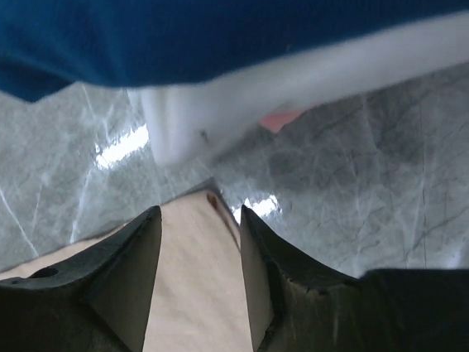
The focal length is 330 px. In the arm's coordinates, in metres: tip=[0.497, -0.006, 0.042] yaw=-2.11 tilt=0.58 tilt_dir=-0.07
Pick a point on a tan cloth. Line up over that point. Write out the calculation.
Tan cloth: at (198, 335)
Where the gripper would land: (215, 192)
Gap right in the image ≈ -0.012 m
Gap up in the image ≈ -0.108 m
Image right, in the arm's axes = (cos(yaw), sin(yaw)) = (cos(-2.11), sin(-2.11)) = (-0.513, -0.858)
Image up, in the arm's axes = (-sin(yaw), cos(yaw)) = (0.858, -0.513)
Move = gap right × image right + gap up × image up = -0.012 × (-0.513, -0.858) + (-0.108) × (0.858, -0.513) = (-0.087, 0.066) m
Target = tip + move = (0.497, -0.006) + (-0.087, 0.066) = (0.410, 0.060) m
Distance to move = √((-0.087)² + 0.066²) = 0.109 m
Already lined up (within 0.02 m)? 0.109 ≥ 0.02, so no
